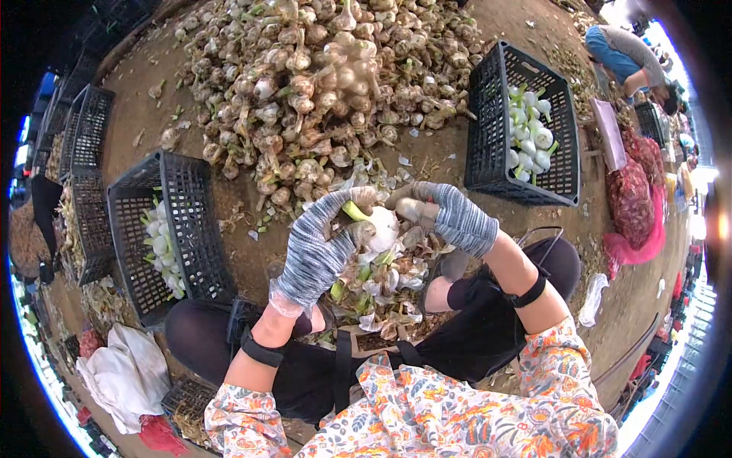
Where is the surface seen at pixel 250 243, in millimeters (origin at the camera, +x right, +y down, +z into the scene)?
(-341, 34, 638)

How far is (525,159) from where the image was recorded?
564 mm

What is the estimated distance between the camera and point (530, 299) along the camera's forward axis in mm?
248

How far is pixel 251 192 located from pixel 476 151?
26.37 inches

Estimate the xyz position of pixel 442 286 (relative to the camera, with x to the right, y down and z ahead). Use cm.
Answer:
(20.3, 14.2, 58.2)

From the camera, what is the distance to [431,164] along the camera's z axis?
648mm

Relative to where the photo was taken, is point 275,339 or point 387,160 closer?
point 275,339

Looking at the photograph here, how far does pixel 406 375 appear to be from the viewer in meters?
0.28

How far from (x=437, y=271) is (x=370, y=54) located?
58.6 cm

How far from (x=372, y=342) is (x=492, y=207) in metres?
0.57

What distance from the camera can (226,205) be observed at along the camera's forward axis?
2.043 feet

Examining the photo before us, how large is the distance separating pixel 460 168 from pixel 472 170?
5.1 centimetres

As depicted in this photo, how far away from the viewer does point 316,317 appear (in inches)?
22.47

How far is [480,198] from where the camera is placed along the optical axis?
662 millimetres

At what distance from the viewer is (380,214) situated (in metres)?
0.27

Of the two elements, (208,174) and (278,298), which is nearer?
(278,298)

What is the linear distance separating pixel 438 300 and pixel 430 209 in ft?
1.37

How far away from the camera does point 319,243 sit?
231mm

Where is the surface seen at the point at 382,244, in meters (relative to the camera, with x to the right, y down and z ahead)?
(0.020, 0.014, 0.268)

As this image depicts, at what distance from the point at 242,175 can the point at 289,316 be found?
21.34 inches
